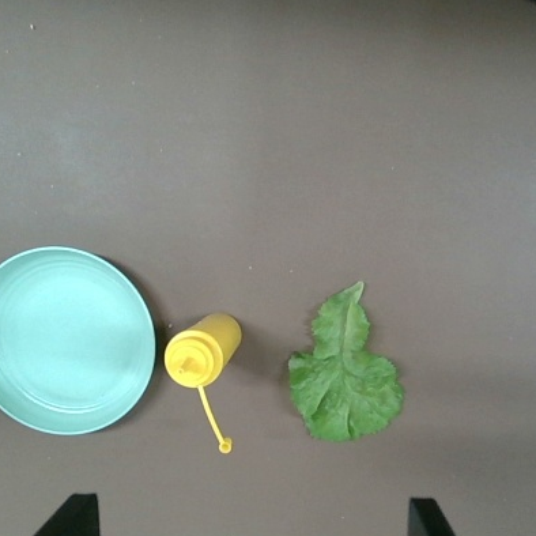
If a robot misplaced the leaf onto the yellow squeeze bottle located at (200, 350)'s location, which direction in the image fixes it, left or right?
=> Right.
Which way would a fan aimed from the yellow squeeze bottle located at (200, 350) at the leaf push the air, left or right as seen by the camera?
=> Right.
